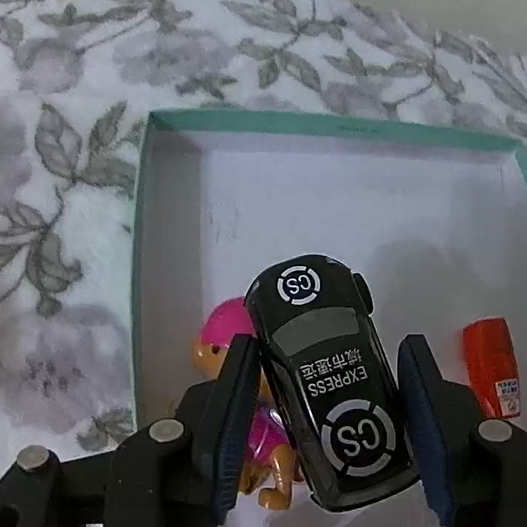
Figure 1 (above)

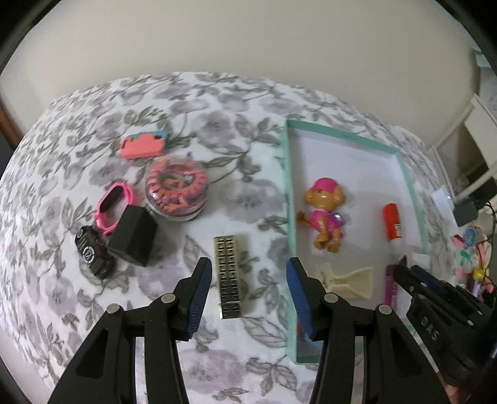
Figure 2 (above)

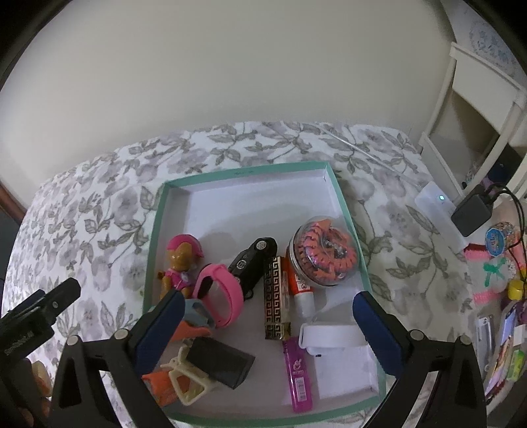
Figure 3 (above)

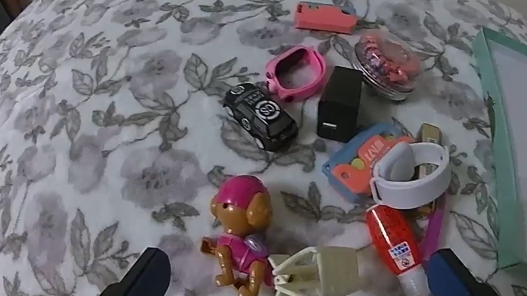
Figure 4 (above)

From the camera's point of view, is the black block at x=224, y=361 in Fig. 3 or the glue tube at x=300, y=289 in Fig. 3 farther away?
glue tube

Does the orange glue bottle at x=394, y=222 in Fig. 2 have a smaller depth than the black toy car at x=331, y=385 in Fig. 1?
No

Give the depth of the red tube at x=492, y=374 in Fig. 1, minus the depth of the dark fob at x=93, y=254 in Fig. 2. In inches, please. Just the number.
1.9

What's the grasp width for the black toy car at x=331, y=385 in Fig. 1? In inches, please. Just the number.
1.2

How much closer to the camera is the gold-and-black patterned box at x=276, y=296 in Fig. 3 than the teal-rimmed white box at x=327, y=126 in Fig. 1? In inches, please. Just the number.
2.3

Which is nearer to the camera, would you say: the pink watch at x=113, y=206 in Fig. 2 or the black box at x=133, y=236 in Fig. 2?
black box

